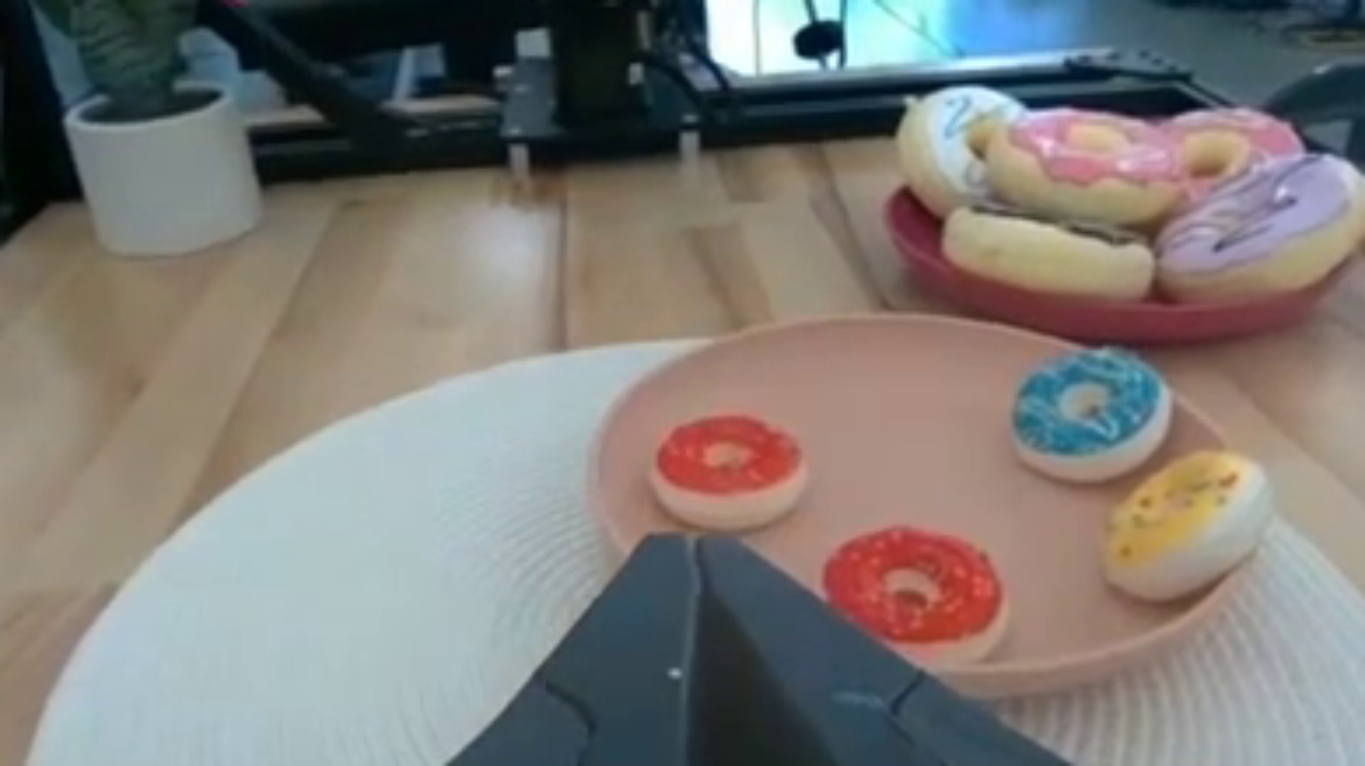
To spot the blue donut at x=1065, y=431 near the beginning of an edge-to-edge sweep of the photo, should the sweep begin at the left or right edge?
right
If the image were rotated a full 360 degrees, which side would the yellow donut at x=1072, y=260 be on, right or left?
right
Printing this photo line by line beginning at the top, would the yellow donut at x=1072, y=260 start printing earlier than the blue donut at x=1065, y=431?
yes
